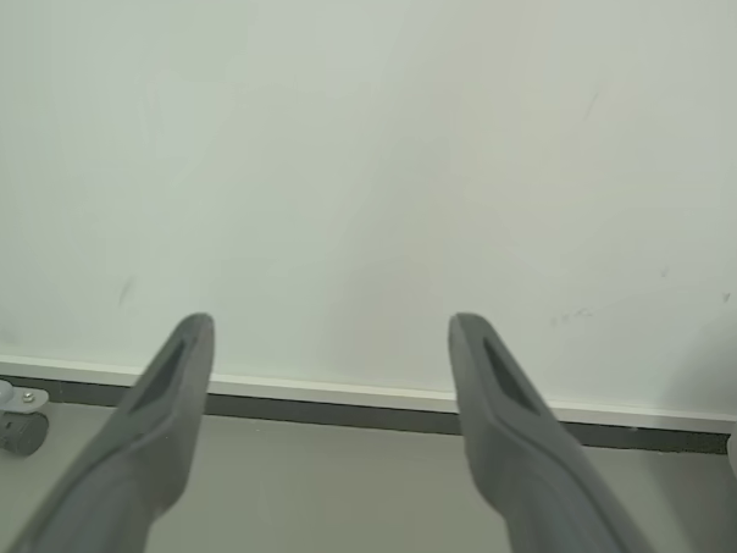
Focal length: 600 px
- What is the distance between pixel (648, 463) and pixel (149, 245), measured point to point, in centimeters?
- 74.7 centimeters.
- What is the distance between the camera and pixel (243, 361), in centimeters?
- 78.4 centimeters.
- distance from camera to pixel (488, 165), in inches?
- 27.0 inches.
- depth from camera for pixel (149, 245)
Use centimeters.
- 70.5 centimeters.
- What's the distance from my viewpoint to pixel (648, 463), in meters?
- 0.843 meters.
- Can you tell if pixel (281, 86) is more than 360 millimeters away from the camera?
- Yes.
